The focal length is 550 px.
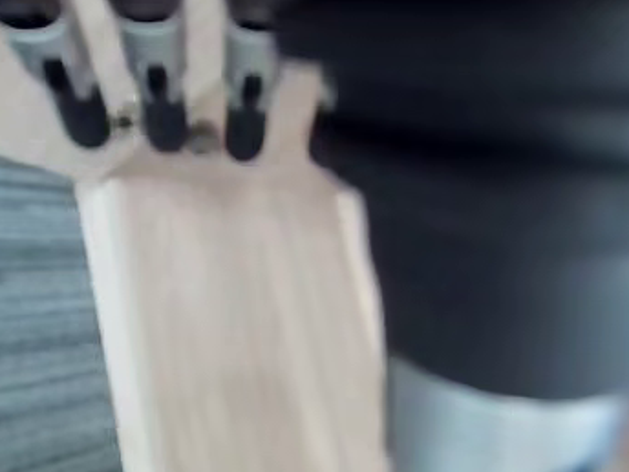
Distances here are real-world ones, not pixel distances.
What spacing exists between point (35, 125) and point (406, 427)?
1.395 ft

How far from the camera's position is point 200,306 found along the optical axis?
0.545 meters

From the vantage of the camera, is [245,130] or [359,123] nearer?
[359,123]

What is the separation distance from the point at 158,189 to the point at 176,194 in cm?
2.2

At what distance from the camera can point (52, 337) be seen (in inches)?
19.23

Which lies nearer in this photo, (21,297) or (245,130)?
(245,130)

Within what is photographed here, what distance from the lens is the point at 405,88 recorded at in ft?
0.178

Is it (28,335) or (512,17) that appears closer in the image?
(512,17)

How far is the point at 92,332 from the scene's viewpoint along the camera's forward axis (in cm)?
52.2

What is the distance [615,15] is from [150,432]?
1.640ft

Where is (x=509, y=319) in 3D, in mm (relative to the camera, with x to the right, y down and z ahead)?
(18, 8, 57)

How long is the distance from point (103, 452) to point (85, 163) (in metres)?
0.271

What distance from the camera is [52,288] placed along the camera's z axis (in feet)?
1.651

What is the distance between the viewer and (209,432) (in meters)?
0.510

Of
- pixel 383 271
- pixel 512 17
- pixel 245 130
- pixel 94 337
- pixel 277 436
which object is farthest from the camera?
pixel 277 436

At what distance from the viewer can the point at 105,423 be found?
50.4cm

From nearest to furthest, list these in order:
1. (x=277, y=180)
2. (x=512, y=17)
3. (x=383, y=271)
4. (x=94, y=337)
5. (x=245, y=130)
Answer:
(x=512, y=17), (x=383, y=271), (x=245, y=130), (x=94, y=337), (x=277, y=180)

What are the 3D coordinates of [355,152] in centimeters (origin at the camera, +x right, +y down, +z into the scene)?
(0.4, -0.9, 6.1)

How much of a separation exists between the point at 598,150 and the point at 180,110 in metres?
0.121

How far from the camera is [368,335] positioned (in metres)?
0.729

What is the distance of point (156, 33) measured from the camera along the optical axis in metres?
0.122

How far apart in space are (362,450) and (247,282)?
9.77 inches

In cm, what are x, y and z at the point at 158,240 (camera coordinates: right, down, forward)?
(-15.5, 0.3, 53.2)
